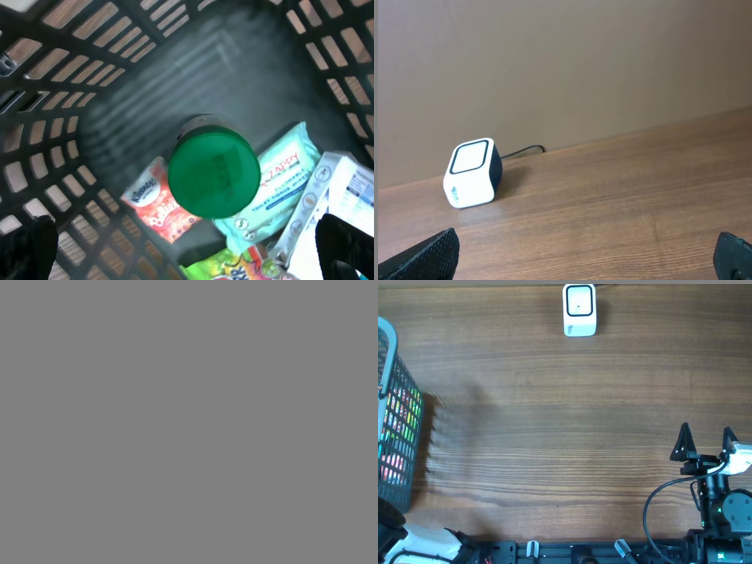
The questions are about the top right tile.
fingertip approach offset of the scanner at pixel (473, 172) = 34.4cm
fingertip-to-scanner at pixel (473, 172) lateral offset = left: 20.7cm
